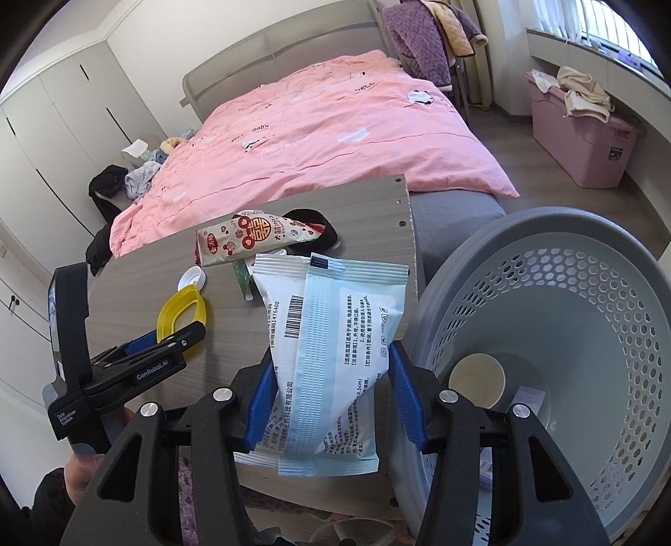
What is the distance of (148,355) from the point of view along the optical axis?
0.142 m

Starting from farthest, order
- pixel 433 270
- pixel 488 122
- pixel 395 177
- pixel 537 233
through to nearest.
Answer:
pixel 488 122 → pixel 433 270 → pixel 395 177 → pixel 537 233

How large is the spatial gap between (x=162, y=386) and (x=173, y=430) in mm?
216

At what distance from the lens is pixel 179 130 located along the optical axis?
84.61 inches

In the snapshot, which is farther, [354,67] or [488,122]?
[488,122]

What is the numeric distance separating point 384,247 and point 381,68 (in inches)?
58.22

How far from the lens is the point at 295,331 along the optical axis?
0.100 meters

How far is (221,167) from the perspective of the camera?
28.91 inches

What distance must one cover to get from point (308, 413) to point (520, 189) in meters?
1.345

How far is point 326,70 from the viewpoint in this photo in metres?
1.339

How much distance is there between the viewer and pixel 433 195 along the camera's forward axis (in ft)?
1.336

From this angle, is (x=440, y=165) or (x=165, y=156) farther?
(x=165, y=156)

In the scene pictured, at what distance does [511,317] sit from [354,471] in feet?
0.721

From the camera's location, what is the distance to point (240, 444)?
0.060 m

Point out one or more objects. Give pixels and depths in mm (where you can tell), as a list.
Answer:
- grey perforated basket (461,269): 141 mm
- pink storage box (587,139)
- paper cup (476,378)

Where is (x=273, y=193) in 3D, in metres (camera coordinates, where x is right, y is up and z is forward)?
(-0.133, 0.187, 0.519)

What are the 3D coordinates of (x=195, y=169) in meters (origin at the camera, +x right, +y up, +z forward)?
(-0.579, 0.458, 0.875)

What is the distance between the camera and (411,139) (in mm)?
460
